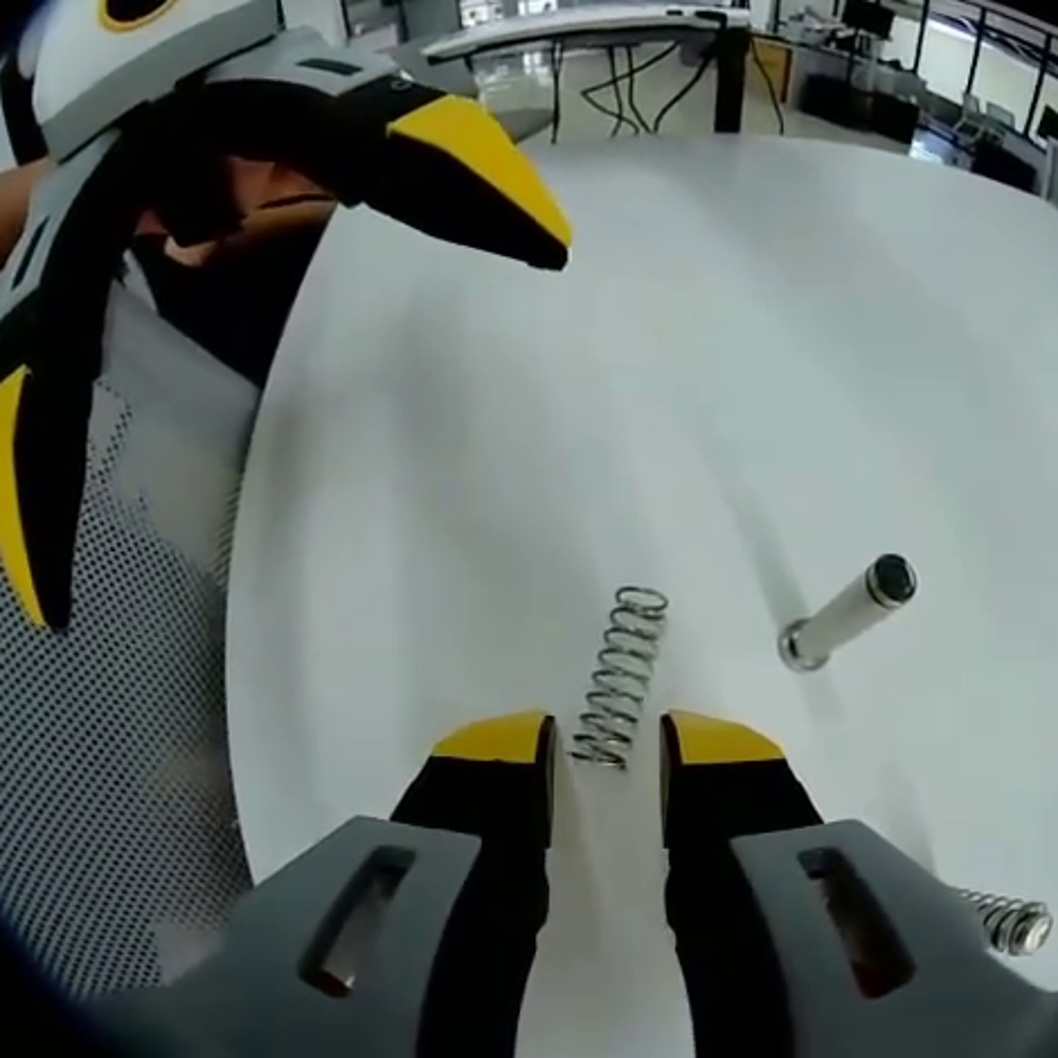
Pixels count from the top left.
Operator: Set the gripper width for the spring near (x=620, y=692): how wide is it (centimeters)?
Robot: The spring near (x=620, y=692) measures 1.6 centimeters across.
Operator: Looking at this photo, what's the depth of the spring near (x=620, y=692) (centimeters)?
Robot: Relative to the camera, the spring near (x=620, y=692) sits at a depth of 13.1 centimeters.
